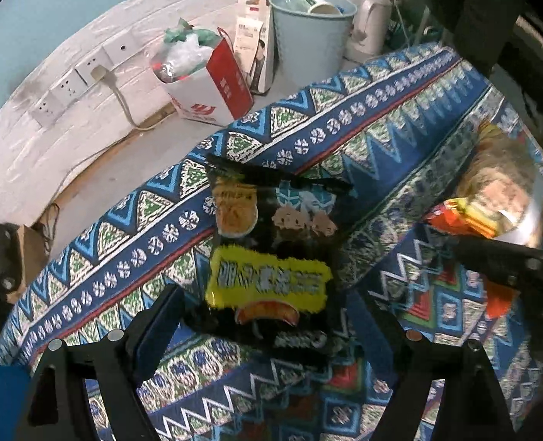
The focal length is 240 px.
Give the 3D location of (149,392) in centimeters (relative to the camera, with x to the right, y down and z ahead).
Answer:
(-8.1, 11.7, 11.3)

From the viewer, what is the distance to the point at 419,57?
177 mm

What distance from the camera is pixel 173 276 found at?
0.137m

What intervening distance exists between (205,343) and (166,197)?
9.4 centimetres

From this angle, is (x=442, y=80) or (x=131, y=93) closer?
(x=442, y=80)

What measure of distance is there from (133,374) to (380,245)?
15.3cm

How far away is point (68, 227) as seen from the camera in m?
0.562

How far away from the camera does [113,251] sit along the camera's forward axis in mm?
130

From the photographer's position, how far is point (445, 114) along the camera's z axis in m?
0.173

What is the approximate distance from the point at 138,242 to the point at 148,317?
2.76 inches

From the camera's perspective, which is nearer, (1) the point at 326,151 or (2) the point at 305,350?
(2) the point at 305,350

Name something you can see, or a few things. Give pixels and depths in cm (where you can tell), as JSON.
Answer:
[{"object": "pale blue bin", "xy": [310, 35], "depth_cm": 46.3}, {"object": "patterned blue cloth", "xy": [343, 131], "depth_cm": 15.6}, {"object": "black snack packet", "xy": [271, 259], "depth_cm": 11.3}, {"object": "white kettle", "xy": [370, 27]}]

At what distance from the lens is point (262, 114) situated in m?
0.155

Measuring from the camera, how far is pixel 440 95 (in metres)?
0.174

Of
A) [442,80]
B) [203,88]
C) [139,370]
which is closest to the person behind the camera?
[139,370]

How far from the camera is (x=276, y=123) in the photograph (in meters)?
0.152

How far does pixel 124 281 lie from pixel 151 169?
0.563 m

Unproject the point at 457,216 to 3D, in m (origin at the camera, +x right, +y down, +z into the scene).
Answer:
(0.083, -0.002, 0.082)
